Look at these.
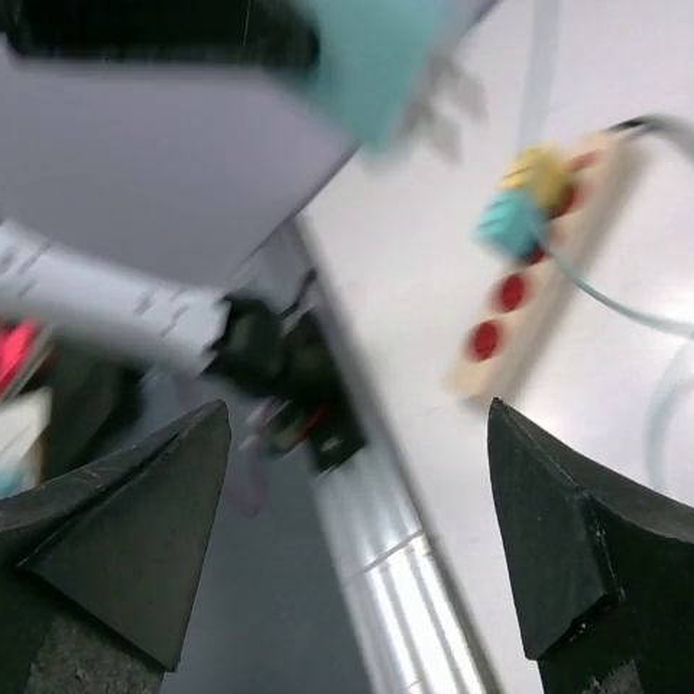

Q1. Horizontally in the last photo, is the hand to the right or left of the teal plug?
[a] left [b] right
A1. a

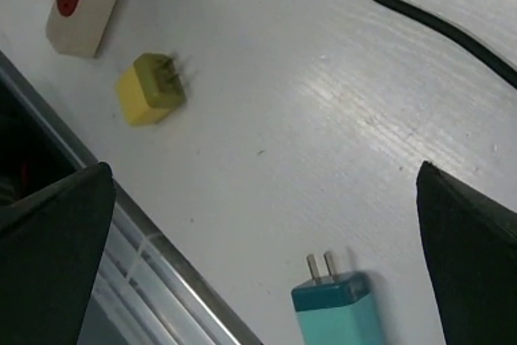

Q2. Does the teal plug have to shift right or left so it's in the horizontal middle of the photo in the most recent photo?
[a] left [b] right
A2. a

